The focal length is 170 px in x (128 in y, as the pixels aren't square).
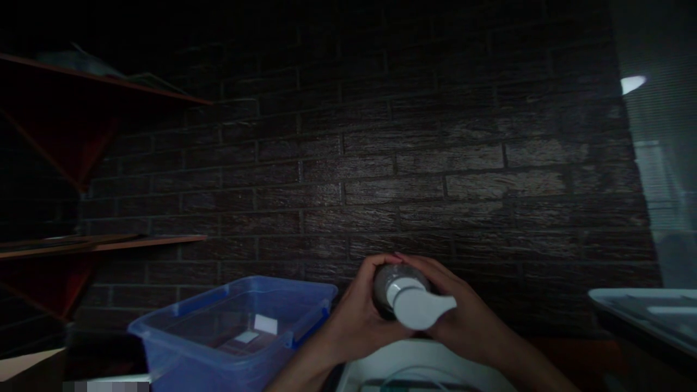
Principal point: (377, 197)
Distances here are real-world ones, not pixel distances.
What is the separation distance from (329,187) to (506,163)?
0.531m

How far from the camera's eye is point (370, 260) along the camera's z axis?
22.4 centimetres

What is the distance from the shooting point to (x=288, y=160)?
0.586 m

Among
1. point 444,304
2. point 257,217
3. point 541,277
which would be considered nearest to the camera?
point 444,304

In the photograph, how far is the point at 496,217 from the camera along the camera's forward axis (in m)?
0.482

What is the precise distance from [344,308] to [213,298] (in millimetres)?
517

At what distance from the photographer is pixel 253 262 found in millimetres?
582

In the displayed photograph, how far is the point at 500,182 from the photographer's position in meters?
0.482

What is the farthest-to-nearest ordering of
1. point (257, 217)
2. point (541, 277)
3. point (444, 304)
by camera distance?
point (257, 217), point (541, 277), point (444, 304)

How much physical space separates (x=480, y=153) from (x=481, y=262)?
16.01 inches

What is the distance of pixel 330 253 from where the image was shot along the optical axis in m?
0.545

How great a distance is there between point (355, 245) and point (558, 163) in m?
0.643

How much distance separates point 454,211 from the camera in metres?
0.499

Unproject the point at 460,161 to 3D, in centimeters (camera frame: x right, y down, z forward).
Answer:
(24.2, -13.9, 50.1)

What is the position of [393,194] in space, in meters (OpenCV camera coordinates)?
(0.049, -0.010, 0.527)

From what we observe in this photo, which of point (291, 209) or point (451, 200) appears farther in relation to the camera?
point (291, 209)

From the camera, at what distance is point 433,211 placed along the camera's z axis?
50.7 cm

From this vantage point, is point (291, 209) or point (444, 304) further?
point (291, 209)

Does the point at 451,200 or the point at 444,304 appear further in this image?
the point at 451,200

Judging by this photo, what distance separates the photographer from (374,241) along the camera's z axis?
0.524m

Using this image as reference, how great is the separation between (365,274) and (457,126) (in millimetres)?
559

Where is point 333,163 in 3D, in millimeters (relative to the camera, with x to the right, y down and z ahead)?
(-144, -144, 561)

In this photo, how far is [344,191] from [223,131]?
546mm
